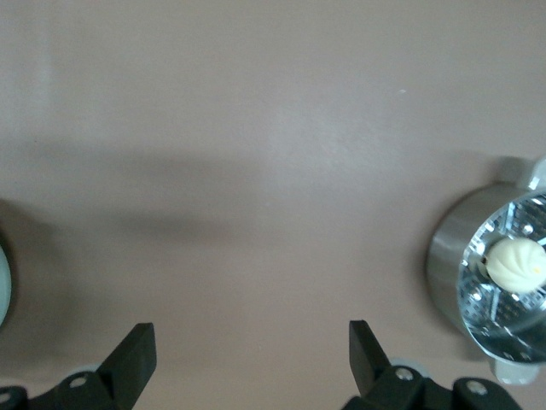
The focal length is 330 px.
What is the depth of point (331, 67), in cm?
43.4
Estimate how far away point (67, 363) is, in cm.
47.4
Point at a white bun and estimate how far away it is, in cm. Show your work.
Position in the image: (515, 263)
Endpoints: (515, 238), (515, 293)
Size in pixels = 293 - 238 = 55 px
Actual size ≈ 7.7 cm
Distance = focal length * actual size / size in pixels = 330 * 7.7 / 55 = 46.2 cm
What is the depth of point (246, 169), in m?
0.447
